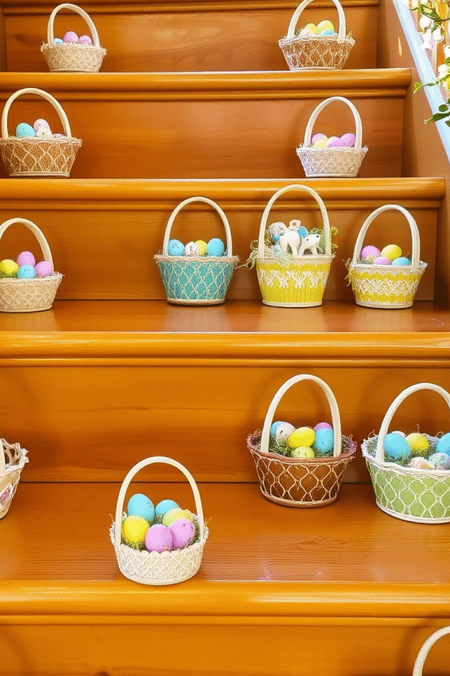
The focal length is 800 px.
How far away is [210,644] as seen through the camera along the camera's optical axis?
1.03 metres

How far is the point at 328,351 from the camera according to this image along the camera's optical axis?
125cm

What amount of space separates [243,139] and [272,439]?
84cm

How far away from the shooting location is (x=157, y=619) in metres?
1.00

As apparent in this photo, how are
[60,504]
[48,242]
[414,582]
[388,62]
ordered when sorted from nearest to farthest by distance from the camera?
[414,582], [60,504], [48,242], [388,62]

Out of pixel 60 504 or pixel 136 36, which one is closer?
pixel 60 504

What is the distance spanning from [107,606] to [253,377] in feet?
1.44

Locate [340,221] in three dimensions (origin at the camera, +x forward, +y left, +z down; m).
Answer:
(1.59, -0.23, -0.23)

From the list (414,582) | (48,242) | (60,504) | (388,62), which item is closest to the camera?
(414,582)

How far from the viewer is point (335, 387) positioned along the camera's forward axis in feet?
4.23

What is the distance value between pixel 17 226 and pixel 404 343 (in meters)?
0.80

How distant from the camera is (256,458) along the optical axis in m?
1.21

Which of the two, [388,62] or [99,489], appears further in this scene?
[388,62]

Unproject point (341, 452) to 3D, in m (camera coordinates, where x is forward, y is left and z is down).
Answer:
(1.19, -0.17, 0.17)

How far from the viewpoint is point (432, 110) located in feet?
5.19

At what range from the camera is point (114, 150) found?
1.81 meters

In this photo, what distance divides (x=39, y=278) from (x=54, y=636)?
653mm

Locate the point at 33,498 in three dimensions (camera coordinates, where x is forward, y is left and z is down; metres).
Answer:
(1.23, 0.29, 0.24)

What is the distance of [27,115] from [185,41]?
0.51 metres

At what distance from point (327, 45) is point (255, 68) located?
29 cm

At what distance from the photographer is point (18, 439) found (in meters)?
1.30

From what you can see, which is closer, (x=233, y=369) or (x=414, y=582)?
(x=414, y=582)

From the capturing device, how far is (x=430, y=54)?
1.59m
